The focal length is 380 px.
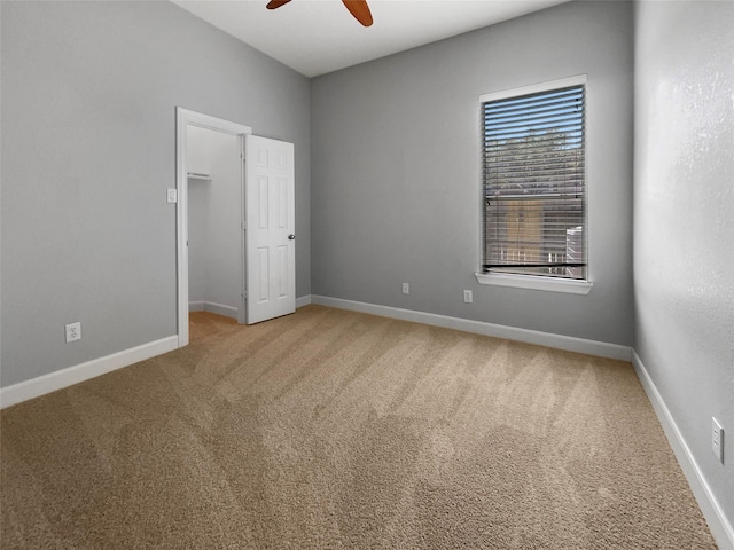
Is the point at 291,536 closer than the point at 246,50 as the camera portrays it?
Yes

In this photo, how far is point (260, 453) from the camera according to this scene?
1822 mm

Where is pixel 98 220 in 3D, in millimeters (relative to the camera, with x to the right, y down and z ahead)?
(-1970, -399, 2764)

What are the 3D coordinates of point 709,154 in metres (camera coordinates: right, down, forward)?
(1.28, -0.45, 1.42)

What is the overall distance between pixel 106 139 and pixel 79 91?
33cm

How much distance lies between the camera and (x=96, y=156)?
8.97 feet

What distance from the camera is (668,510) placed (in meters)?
1.45

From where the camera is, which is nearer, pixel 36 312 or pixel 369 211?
pixel 36 312

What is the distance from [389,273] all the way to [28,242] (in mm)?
3157

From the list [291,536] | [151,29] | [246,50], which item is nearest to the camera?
[291,536]

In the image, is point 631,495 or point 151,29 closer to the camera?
point 631,495

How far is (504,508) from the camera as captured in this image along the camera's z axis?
146cm

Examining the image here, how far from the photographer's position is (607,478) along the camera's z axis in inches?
64.5

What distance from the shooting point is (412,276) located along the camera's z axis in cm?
425

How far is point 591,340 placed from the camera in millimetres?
3230

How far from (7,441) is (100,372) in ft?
2.95

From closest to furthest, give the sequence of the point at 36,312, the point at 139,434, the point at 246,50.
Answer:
1. the point at 139,434
2. the point at 36,312
3. the point at 246,50

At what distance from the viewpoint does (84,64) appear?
2.63m

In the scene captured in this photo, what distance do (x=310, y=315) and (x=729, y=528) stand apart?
3.80m

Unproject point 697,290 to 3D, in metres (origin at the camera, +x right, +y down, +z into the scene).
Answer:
(1.32, 0.06, 1.50)

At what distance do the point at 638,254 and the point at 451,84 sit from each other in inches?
92.9

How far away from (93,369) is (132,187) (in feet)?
4.63

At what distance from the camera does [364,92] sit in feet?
14.6
